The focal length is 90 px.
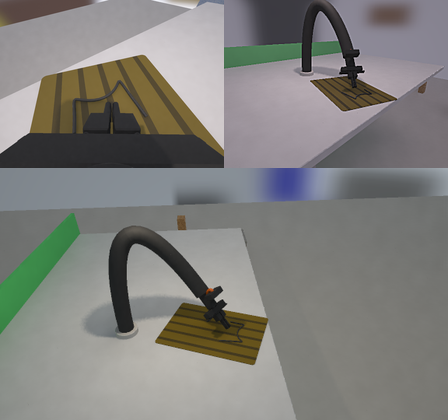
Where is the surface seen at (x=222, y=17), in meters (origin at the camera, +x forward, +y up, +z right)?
(0.400, 0.290, 0.481)

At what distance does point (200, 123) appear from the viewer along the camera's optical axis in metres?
0.15

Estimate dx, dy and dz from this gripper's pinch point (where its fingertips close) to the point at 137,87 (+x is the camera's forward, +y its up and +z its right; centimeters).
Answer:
(5.5, 2.9, 5.6)

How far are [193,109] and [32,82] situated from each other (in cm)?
190.2

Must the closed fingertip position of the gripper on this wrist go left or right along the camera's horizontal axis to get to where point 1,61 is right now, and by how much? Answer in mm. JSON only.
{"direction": "left", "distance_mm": 2178}

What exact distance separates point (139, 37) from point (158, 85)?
20.8cm

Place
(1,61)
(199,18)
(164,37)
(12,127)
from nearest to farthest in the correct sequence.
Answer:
(12,127) < (164,37) < (199,18) < (1,61)

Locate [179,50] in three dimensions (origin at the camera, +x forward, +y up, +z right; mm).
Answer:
(274, 101, 203)

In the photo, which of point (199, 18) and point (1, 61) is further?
point (1, 61)

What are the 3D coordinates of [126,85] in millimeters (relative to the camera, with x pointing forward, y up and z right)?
(202, -3, 33)

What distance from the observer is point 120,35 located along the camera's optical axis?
2.23 m

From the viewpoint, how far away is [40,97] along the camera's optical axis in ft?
0.63

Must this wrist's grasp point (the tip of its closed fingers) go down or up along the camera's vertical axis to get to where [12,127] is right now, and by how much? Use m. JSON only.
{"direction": "down", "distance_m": 0.039}

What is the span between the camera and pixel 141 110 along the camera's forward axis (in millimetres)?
163

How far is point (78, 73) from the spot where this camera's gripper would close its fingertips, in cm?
13.5

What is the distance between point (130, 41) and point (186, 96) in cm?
23.4

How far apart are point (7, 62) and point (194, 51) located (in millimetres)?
2726

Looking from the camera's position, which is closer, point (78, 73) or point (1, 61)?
point (78, 73)

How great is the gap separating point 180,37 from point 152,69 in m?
0.21

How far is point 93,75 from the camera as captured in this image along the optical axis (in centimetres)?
22.3

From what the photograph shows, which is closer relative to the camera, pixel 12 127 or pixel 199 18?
pixel 12 127

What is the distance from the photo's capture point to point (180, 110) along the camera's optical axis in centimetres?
16.5

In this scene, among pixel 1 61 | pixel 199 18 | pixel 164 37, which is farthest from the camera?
pixel 1 61

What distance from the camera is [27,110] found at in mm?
179

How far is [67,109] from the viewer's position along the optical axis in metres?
0.17

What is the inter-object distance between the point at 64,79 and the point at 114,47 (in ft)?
0.59

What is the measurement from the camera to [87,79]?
0.22 metres
